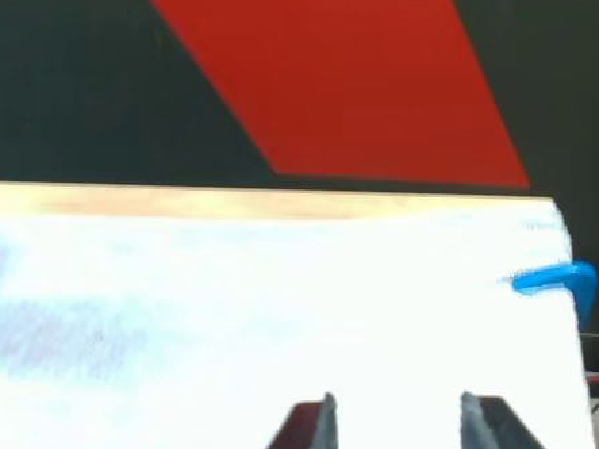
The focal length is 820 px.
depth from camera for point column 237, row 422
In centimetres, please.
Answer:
It's roughly 49.7cm from the lens.
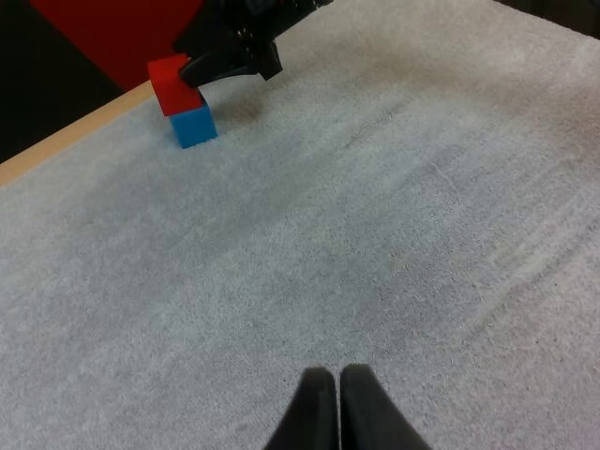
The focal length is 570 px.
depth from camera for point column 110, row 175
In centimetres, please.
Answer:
It's roughly 56.5cm from the lens.
